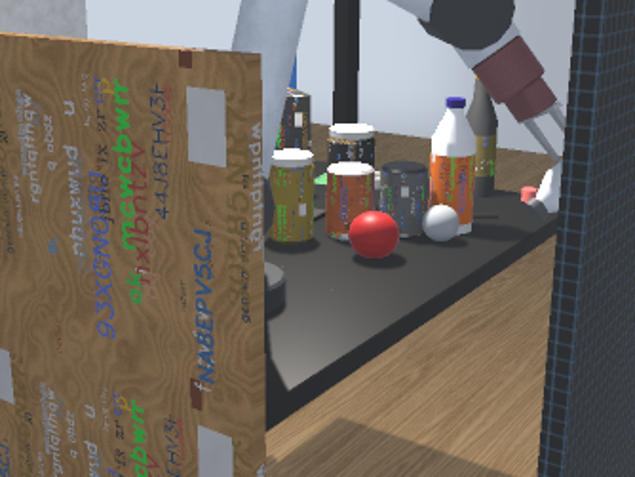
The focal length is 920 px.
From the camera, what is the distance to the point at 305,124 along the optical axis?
5.239 ft

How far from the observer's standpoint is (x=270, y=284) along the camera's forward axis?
114.5 cm

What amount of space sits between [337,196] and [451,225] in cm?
17.9

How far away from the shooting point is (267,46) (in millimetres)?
1054

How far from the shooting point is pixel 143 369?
3.141 ft

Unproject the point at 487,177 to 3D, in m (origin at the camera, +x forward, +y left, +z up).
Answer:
(1.664, -0.309, 0.112)

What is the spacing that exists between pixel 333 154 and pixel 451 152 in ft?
0.673

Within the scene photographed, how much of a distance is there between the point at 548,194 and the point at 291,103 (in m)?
0.567

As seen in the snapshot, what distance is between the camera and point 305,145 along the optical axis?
1.608 meters

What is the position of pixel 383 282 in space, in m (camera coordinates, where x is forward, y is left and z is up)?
(1.254, -0.090, -0.059)

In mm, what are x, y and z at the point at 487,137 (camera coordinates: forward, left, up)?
(1639, -305, 181)

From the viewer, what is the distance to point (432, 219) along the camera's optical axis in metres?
1.398

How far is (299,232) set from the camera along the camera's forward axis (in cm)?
140.0

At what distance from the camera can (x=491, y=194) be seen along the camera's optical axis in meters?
1.682

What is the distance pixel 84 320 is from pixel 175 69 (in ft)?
1.045

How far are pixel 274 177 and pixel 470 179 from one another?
1.023 ft

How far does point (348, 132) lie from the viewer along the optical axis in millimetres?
1496
